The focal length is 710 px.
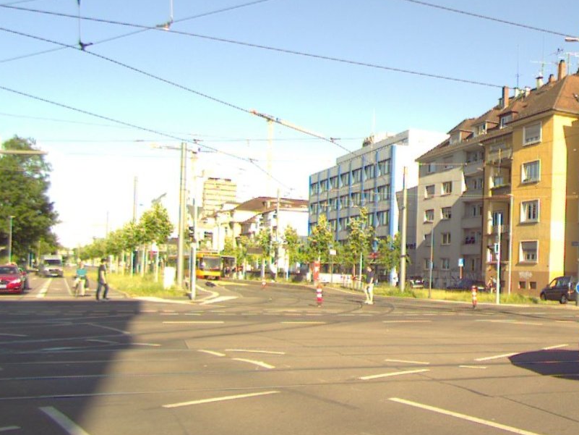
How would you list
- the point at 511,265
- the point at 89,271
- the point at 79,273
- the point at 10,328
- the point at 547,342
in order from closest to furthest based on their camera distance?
the point at 547,342
the point at 10,328
the point at 89,271
the point at 79,273
the point at 511,265

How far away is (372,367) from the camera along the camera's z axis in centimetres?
1027

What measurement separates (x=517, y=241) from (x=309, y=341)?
49.8 metres

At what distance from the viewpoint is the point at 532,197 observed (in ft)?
191

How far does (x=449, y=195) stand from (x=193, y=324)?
6393 cm

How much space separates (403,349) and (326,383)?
4126 mm

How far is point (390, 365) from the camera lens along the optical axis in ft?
34.6

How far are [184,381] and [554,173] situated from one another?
52.8 m

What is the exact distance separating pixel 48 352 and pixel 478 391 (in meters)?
6.74

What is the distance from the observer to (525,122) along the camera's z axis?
59710mm

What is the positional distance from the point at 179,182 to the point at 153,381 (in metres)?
35.2

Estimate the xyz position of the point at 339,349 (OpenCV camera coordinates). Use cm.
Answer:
(89, 222, 1247)

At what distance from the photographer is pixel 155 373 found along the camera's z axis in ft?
31.5

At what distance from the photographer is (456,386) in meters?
8.48

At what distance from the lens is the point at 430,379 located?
29.9 feet

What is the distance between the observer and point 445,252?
7732 cm

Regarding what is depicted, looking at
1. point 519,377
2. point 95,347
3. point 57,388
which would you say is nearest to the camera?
point 57,388

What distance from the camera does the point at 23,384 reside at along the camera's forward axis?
8.67 m

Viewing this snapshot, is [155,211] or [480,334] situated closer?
[480,334]

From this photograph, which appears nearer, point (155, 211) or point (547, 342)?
point (547, 342)

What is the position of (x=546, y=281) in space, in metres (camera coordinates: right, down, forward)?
(20.97, 4.93, 55.38)

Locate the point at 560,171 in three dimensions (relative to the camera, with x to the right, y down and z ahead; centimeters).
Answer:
(2235, -383, 5636)

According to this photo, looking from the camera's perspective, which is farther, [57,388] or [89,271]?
[89,271]
